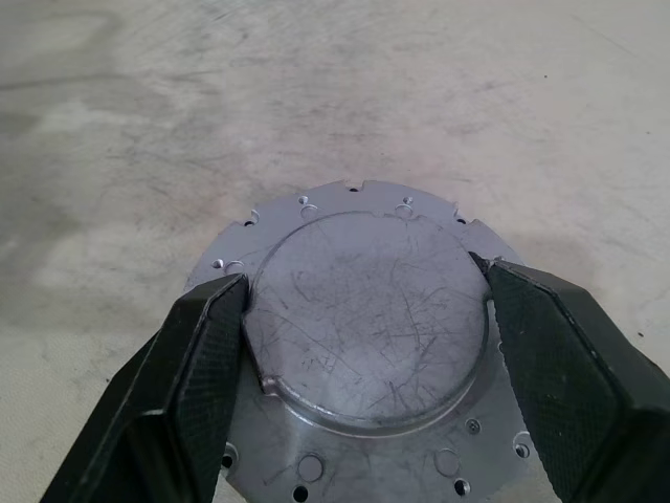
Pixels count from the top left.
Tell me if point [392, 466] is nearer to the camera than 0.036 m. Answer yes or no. No.
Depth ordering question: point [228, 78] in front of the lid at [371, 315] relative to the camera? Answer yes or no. No.
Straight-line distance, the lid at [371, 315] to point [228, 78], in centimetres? Roughly 17.7 cm.
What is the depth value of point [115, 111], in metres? Roughly 0.209 m.
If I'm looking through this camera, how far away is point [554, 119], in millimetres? Roughly 186 mm.
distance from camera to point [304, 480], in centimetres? Roughly 8.0 cm.
